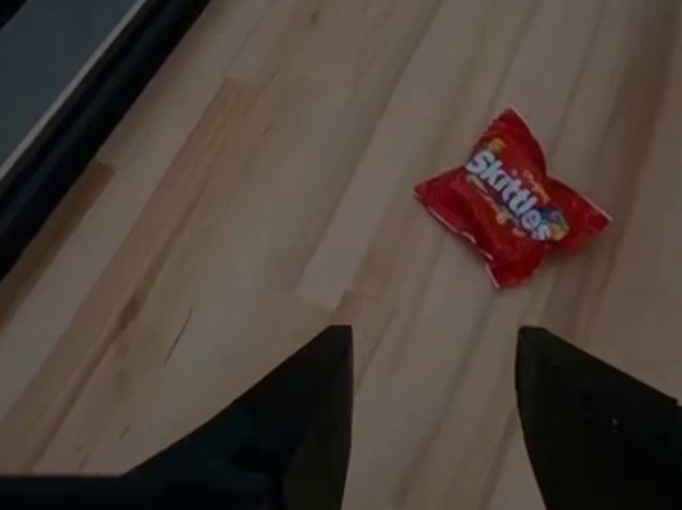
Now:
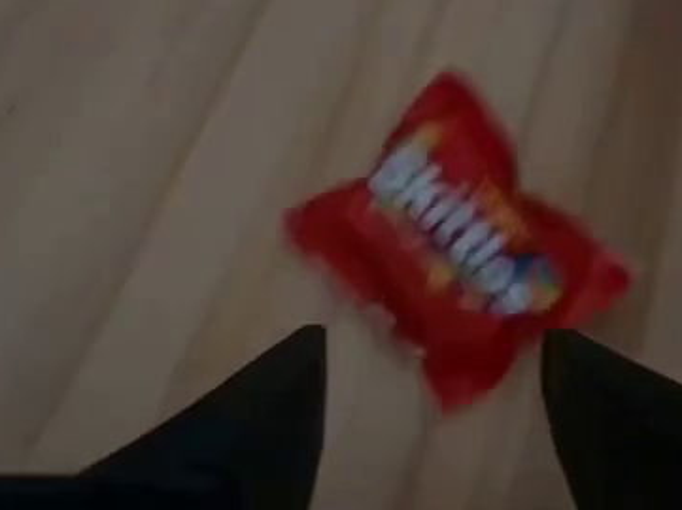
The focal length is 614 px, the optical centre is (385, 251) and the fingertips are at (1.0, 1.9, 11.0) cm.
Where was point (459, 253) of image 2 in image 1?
[512, 206]
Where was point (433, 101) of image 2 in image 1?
[499, 126]
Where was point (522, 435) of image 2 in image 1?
[543, 304]
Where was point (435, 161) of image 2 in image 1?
[499, 158]
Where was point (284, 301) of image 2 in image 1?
[416, 233]
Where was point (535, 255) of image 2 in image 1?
[553, 209]
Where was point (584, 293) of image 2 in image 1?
[582, 230]
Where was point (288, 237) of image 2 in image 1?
[418, 199]
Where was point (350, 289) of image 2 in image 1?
[452, 225]
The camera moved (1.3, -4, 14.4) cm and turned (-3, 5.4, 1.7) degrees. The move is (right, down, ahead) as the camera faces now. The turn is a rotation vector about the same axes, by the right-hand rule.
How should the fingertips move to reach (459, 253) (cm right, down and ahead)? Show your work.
Match in image 1: (512, 206)
Lens distortion: small
Without the rotation = (512, 206) rotated by (3, -5.4, -1.7) degrees = (451, 172)
Disparity in y = 172 − 253 = -81 px
Pixels from centre = 172 − 251 = -79 px
Depth = (focal length × move down − pixels from centre × move ahead) ÷ disparity = (614 × (-4) − (-79) × 14.4) ÷ (-81) = (-2456 − (-1137.6)) ÷ (-81) = -1318.4 ÷ (-81) = 16.3 cm
Right of the camera = (x − centre x) × depth ÷ focal length = (459 − 385) × 16.3 ÷ 614 = 2.0 cm
Down from the camera = (y − centre y) × depth ÷ focal length = (253 − 251) × 16.3 ÷ 614 = 0.1 cm
Offset = (right, down, depth) − fingertips = (2.0, 0.1, 16.3) − (1.0, 1.9, 11.0) = (1.0, -1.8, 5.3) cm
Would closing now pinch that exact spot? no
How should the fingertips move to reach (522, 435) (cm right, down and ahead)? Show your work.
Match in image 1: (543, 304)
Lens distortion: small
Without the rotation = (543, 304) rotated by (3, -5.4, -1.7) degrees = (483, 267)
Disparity in y = 267 − 435 = -168 px
Pixels from centre = 267 − 251 = 16 px
Depth = (focal length × move down − pixels from centre × move ahead) ÷ disparity = (614 × (-4) − 16 × 14.4) ÷ (-168) = (-2456 − 230.4) ÷ (-168) = -2686.4 ÷ (-168) = 16.0 cm
Right of the camera = (x − centre x) × depth ÷ focal length = (522 − 385) × 16.0 ÷ 614 = 3.6 cm
Down from the camera = (y − centre y) × depth ÷ focal length = (435 − 251) × 16.0 ÷ 614 = 4.8 cm
Offset = (right, down, depth) − fingertips = (3.6, 4.8, 16.0) − (1.0, 1.9, 11.0) = (2.6, 2.9, 5.0) cm
Would closing now pinch that exact spot? no
